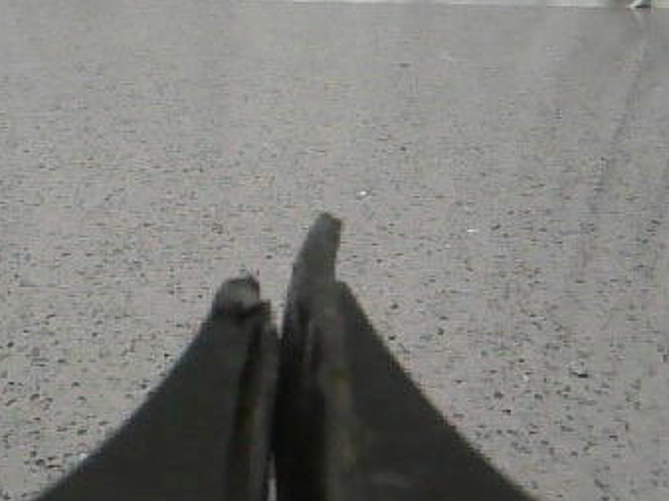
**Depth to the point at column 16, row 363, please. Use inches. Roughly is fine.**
The point at column 16, row 363 lies at roughly 12 inches from the camera.

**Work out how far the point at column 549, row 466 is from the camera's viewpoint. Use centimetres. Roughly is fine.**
The depth of the point at column 549, row 466 is 27 centimetres.

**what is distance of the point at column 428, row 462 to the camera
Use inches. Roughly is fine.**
The point at column 428, row 462 is at a depth of 3 inches.

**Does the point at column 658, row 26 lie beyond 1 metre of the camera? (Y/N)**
N

